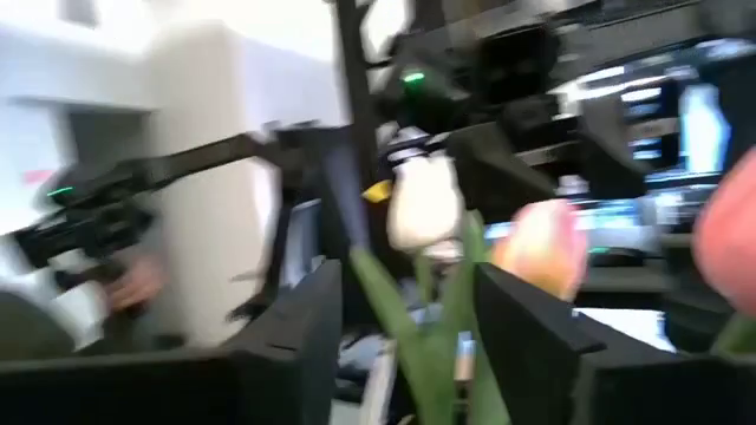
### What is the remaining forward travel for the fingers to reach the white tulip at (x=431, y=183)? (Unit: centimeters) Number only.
11

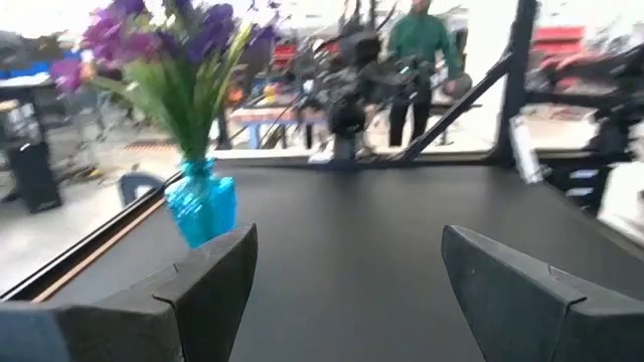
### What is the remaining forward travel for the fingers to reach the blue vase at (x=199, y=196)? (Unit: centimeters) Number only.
29

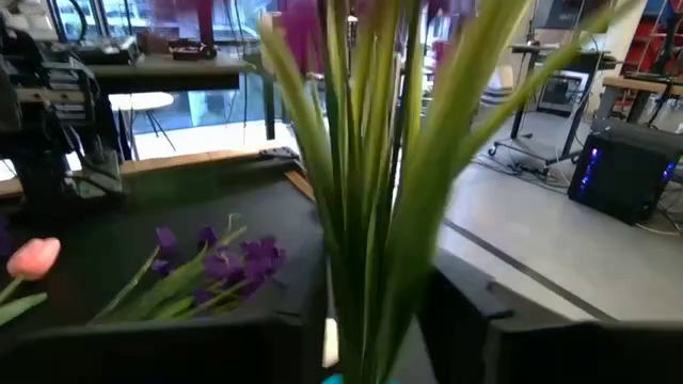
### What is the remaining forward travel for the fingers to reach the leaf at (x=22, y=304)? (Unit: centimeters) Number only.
17

